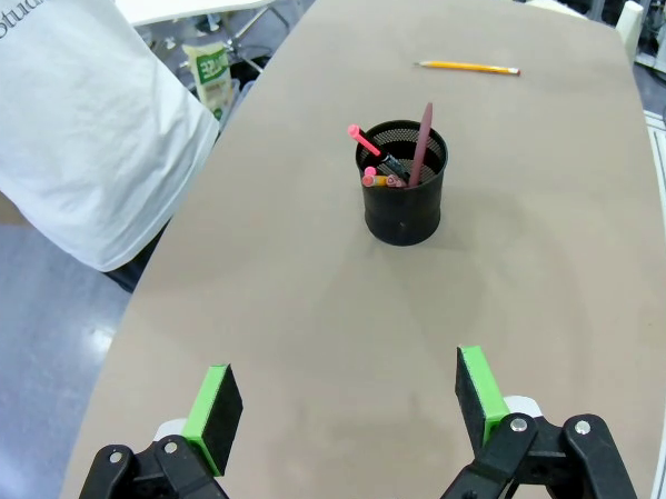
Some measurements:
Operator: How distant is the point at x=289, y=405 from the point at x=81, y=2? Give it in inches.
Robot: 22.0
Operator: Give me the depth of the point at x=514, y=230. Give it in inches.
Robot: 15.9
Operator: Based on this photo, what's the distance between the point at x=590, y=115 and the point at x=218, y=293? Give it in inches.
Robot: 21.4
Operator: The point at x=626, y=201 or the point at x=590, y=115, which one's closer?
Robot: point at x=626, y=201
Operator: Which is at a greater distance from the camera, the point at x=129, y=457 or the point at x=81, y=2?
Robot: point at x=81, y=2
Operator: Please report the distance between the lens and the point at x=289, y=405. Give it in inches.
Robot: 14.1
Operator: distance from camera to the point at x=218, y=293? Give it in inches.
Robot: 16.8
